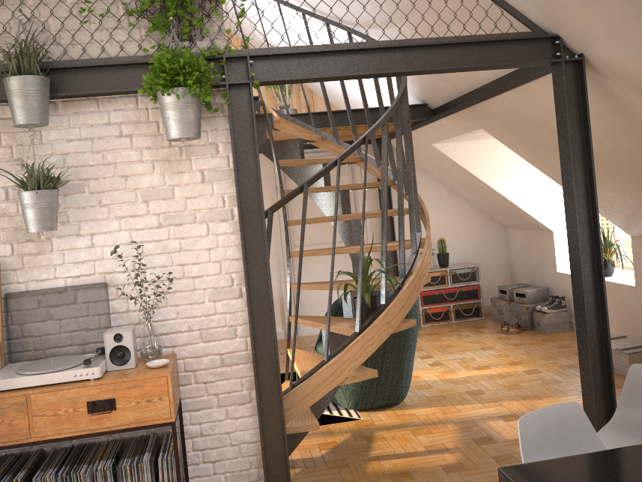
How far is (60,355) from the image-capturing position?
136 inches

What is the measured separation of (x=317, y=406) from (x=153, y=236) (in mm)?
1601

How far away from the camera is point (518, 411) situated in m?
4.98

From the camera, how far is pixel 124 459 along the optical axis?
10.6ft

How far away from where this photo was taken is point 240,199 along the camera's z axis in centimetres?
356

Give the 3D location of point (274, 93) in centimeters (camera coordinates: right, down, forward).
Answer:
(-55, -174, 774)

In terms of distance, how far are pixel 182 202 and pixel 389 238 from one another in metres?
5.22

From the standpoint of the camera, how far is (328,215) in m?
5.25

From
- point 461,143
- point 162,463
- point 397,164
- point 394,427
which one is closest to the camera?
point 162,463

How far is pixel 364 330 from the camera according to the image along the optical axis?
3999mm

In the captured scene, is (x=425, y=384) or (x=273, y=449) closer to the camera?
(x=273, y=449)

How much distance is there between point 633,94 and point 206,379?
293 centimetres

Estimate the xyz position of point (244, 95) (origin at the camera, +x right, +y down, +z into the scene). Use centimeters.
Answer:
(-41, -78, 353)

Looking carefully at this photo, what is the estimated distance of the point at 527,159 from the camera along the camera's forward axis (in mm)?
5901

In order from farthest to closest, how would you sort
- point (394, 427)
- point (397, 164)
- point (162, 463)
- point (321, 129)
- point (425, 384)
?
point (321, 129)
point (425, 384)
point (394, 427)
point (397, 164)
point (162, 463)

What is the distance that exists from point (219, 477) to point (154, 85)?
82.7 inches

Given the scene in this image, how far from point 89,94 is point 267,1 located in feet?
11.8

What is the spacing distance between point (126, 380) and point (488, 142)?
5.42 meters

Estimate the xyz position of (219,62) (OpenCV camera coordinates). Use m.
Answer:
(-0.54, -0.95, 3.51)

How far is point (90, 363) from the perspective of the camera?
3.14 metres

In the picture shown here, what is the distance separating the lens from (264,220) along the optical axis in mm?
3524

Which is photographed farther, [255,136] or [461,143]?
[461,143]

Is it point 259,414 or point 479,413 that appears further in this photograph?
point 479,413
